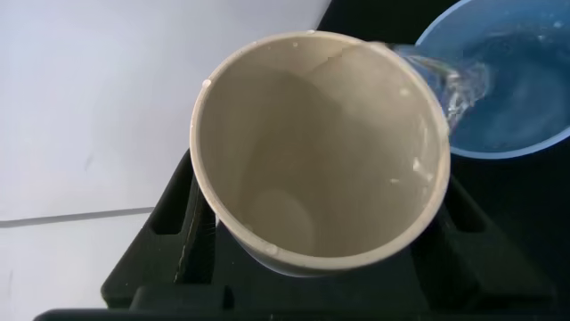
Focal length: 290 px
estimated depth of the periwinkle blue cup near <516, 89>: 7 inches
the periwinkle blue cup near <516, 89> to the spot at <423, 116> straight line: 6 inches
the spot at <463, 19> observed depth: 5 inches
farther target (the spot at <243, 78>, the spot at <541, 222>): the spot at <541, 222>
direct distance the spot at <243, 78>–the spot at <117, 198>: 10 inches
